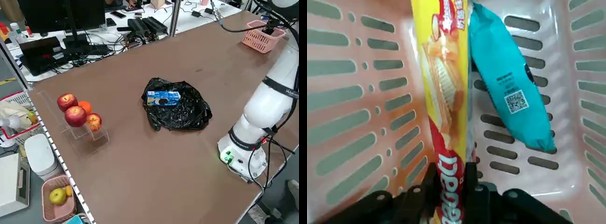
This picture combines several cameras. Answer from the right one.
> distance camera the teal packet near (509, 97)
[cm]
15.8
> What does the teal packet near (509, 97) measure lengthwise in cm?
12.2
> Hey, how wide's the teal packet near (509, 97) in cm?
3.5
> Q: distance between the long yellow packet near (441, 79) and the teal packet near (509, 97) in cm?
7.5
